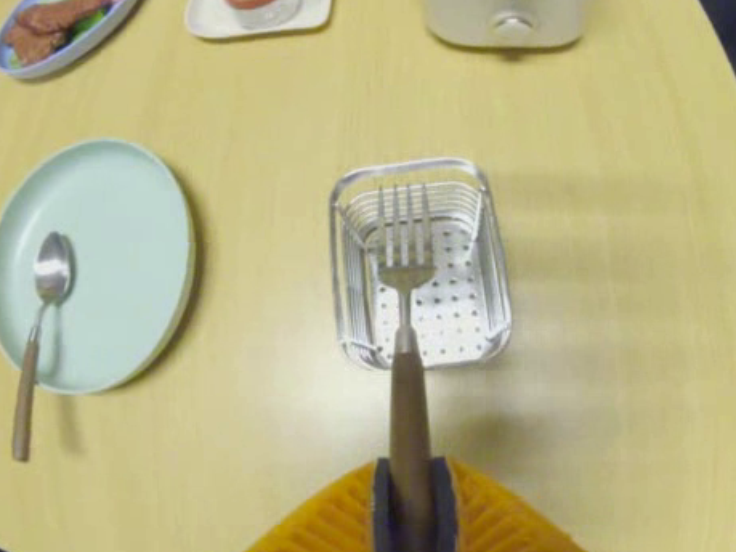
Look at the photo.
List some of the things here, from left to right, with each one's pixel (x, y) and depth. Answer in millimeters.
- brown meat: [29, 45], 374 mm
- spoon with wooden handle: [53, 263], 323 mm
- silver metal basket: [462, 315], 305 mm

